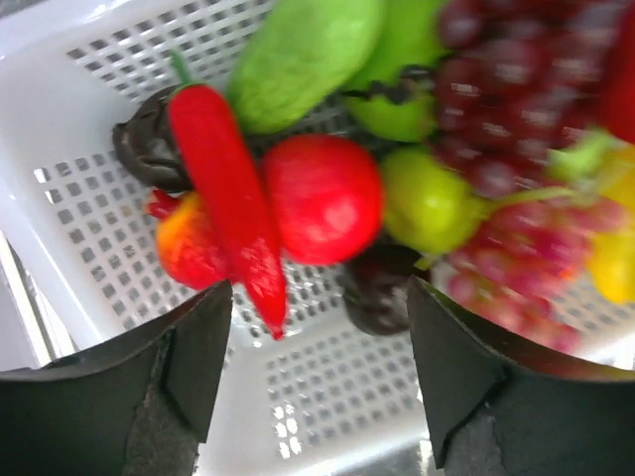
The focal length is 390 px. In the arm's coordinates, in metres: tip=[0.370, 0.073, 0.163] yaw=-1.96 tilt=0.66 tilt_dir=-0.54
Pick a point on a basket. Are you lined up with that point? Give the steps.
Basket: pixel (320, 402)
Spot straight below the gripper: (307, 250)
Offset right in the picture ≈ 0.010 m
Offset up in the picture ≈ -0.111 m
Picture right, in the arm's axes = (cos(yaw), sin(yaw)) = (cos(-1.96), sin(-1.96)) = (-0.379, -0.925)
Picture up, in the arm's axes = (-sin(yaw), cos(yaw)) = (0.925, -0.379)
Move = offset right * picture right + offset up * picture up = 0.010 * (-0.379, -0.925) + (-0.111) * (0.925, -0.379) = (-0.106, 0.033) m
Target = tip + move = (0.370, 0.073) + (-0.106, 0.033) = (0.264, 0.106) m
Distance to move = sqrt((-0.106)^2 + 0.033^2) = 0.111 m
Lined up (within 0.02 m)? 0.111 >= 0.02, so no
